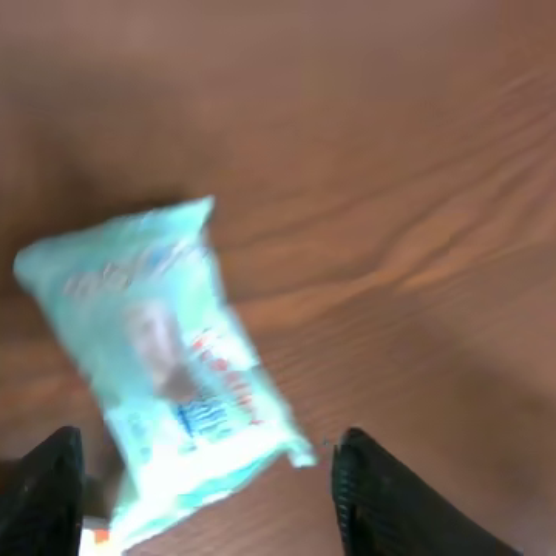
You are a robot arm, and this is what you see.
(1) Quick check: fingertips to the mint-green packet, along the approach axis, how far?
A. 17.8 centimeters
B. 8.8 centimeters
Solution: B. 8.8 centimeters
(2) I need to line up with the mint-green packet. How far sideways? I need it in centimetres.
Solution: Left: 1.8 centimeters.
